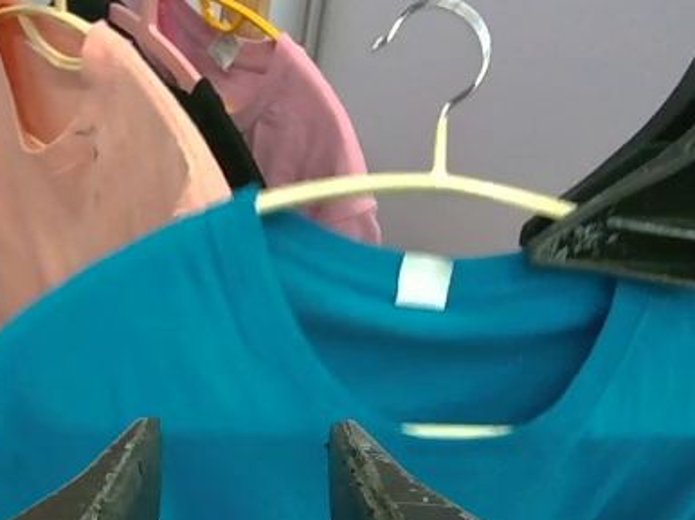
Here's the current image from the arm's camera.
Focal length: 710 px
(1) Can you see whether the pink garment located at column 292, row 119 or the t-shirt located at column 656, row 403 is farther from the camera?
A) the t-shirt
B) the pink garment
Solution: B
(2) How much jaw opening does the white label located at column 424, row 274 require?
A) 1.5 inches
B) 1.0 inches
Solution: B
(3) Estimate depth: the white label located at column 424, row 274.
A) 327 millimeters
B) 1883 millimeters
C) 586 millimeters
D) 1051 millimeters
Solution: A
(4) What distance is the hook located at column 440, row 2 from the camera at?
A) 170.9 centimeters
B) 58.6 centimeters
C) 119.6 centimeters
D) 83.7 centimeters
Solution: D
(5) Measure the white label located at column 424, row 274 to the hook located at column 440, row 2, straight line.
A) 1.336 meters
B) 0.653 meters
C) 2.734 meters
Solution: B
